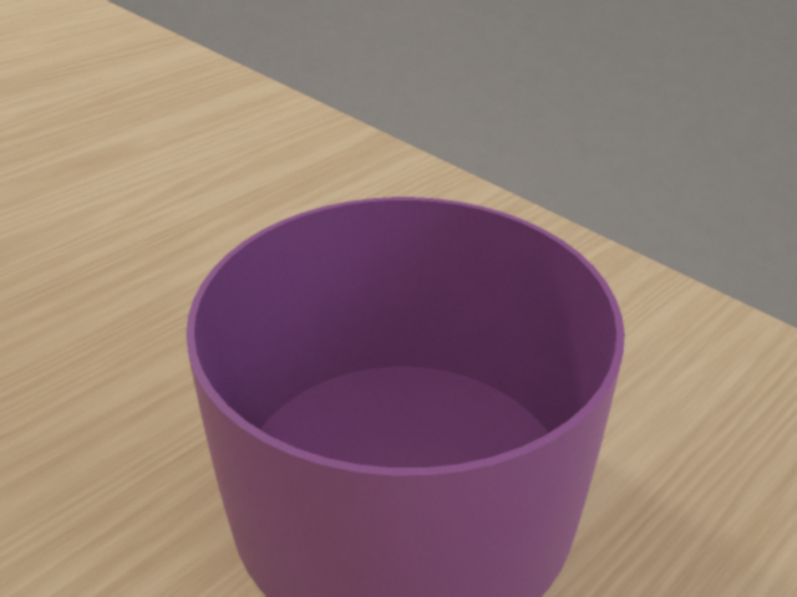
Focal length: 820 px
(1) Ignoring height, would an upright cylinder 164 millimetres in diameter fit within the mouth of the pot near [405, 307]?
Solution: no
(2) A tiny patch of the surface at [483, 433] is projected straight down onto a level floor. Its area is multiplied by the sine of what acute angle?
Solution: 90 degrees
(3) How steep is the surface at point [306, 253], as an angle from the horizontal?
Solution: 90 degrees
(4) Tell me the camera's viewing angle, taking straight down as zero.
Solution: 52 degrees
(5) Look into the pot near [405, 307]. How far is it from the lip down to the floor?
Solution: 73 millimetres
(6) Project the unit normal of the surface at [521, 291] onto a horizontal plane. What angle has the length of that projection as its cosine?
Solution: 1 degree
